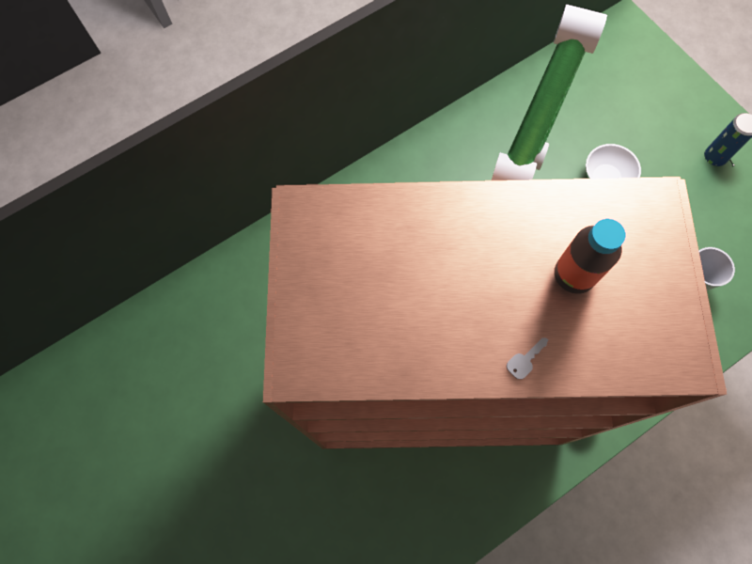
From this vantage point, how far off is the can seen at <729, 140> in feet? Just the number. -> 4.3
From this vantage point, how far off is the spot at pixel <271, 386> in feet? Just the number. -> 2.1
From this vantage point, how far off is the bottle seen at <590, 256> in feet? Just the number. -> 1.9
From this vantage point, how far off is the bowl seen at <612, 163> in feet? Just the number. -> 4.6
From this vantage point, how far off is the spot at pixel <380, 242> in feet? Just the number. -> 2.2
